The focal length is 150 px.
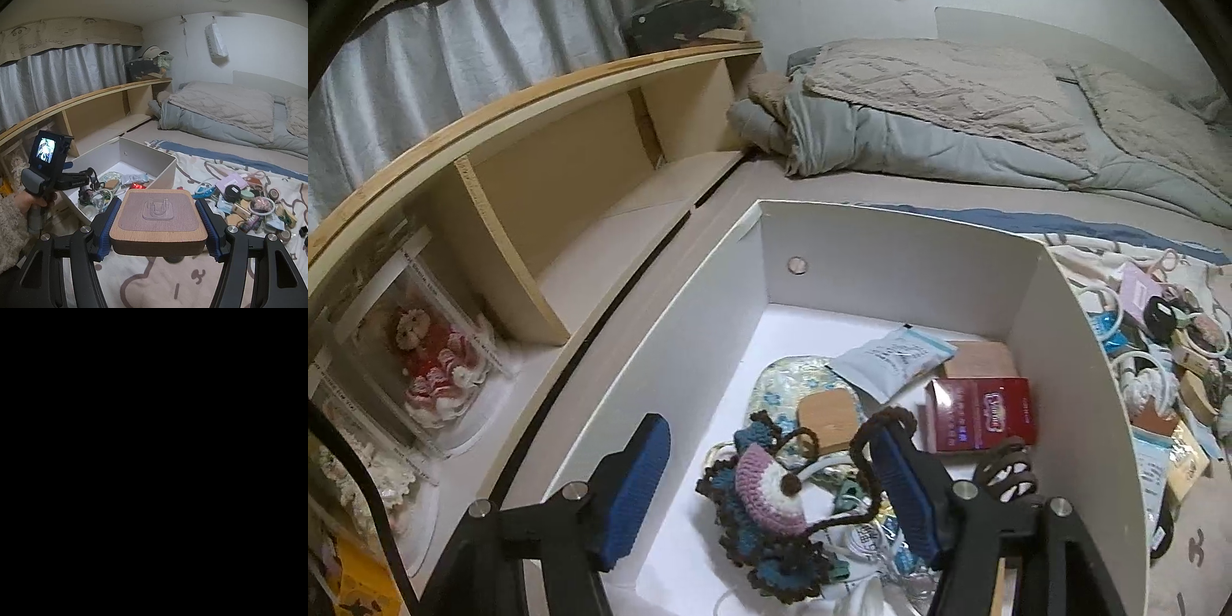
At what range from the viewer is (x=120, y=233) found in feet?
0.255

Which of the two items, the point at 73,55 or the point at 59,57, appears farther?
the point at 73,55

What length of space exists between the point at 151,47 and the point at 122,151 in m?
1.003

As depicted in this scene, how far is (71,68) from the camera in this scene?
761 millimetres

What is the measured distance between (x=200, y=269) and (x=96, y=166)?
47.2cm

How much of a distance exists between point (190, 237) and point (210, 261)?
27.3 centimetres

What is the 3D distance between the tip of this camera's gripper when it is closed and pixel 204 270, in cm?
25.1

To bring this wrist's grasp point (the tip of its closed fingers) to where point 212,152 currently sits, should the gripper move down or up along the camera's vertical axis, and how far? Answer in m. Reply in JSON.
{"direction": "up", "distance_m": 0.051}

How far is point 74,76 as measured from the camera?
2.624ft

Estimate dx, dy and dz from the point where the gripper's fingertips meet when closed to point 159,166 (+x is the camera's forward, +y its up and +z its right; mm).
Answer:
(379, 1, 13)

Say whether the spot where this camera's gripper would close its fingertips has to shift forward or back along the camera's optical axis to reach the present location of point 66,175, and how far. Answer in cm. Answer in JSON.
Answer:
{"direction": "forward", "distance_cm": 14.1}

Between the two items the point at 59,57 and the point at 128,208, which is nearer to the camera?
the point at 128,208

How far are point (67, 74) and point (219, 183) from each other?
1.058 m

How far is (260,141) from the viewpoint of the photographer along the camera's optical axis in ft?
2.154

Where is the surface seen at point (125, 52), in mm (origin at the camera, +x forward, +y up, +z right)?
(1117, 956, -271)

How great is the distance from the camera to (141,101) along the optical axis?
1137 mm

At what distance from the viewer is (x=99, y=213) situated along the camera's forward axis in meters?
0.380

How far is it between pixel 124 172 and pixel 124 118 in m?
0.720

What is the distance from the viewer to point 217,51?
32.16 inches

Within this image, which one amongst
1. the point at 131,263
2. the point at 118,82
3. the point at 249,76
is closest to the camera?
the point at 131,263

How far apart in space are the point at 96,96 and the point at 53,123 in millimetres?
262

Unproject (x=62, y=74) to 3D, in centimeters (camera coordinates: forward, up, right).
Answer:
(72.0, 52.8, -60.2)

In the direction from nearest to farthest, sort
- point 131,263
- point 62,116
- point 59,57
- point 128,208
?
point 128,208, point 131,263, point 62,116, point 59,57

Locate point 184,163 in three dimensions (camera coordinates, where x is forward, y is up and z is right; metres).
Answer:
(0.576, -0.038, 0.121)

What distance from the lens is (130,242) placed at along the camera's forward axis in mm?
73

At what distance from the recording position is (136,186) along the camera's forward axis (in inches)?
17.62

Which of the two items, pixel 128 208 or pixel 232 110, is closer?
pixel 128 208
